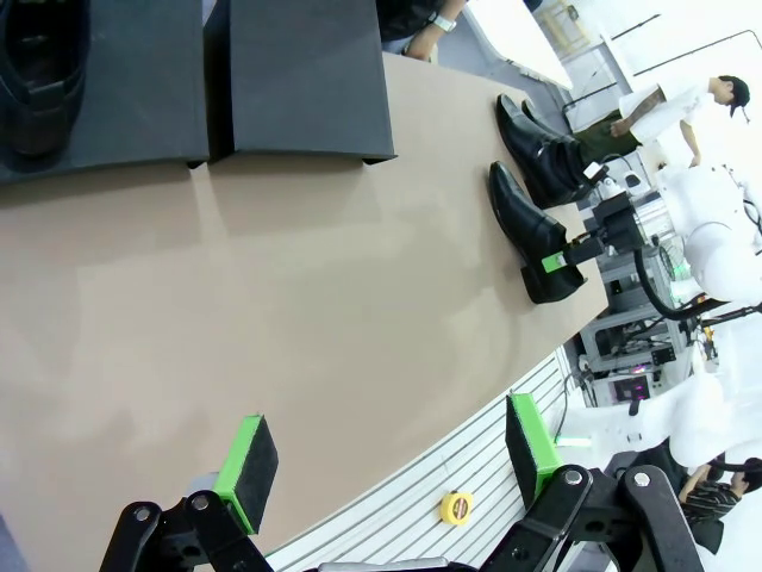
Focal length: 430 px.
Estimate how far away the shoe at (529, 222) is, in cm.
76.3
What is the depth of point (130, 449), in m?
0.306
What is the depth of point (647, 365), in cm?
244.1
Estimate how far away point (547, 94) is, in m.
3.762
